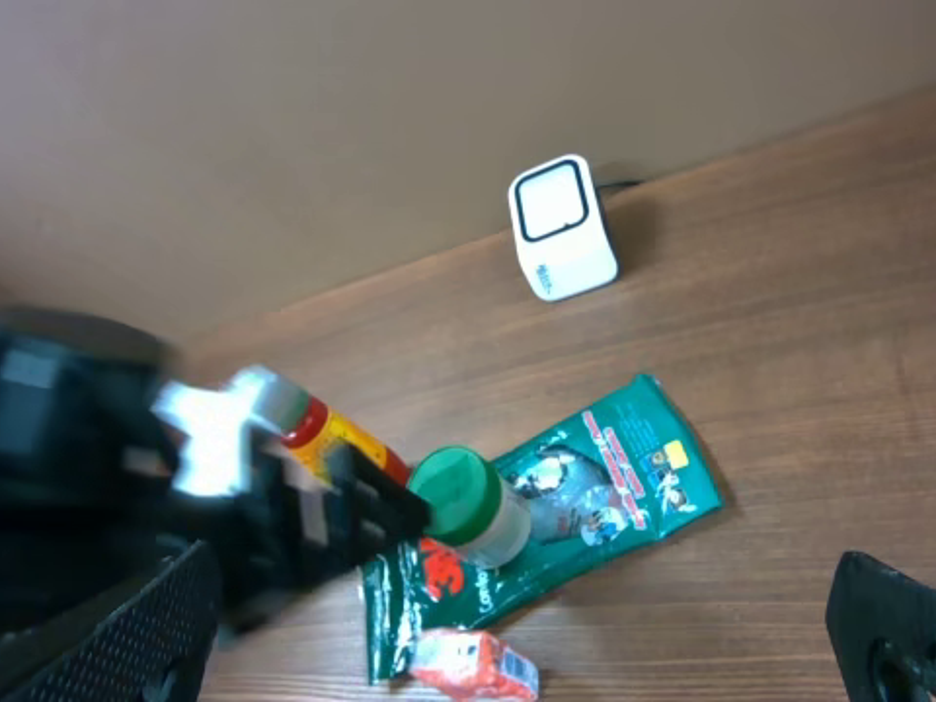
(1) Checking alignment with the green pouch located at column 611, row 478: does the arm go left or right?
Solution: right
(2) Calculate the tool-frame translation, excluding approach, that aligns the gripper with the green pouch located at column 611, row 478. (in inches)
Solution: right 2.5, then down 8.3
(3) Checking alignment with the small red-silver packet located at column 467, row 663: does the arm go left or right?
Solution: left
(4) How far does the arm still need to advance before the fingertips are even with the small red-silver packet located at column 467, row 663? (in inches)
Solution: 7.4
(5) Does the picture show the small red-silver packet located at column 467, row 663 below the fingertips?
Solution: yes
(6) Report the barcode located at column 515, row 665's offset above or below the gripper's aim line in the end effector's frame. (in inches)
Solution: down 10.7
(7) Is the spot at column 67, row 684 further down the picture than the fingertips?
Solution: yes
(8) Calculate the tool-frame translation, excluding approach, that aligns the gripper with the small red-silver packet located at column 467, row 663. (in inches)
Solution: left 1.4, then down 9.9
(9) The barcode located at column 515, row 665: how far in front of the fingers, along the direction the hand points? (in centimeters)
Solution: 20.5
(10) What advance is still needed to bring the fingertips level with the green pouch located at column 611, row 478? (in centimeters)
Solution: 31.6
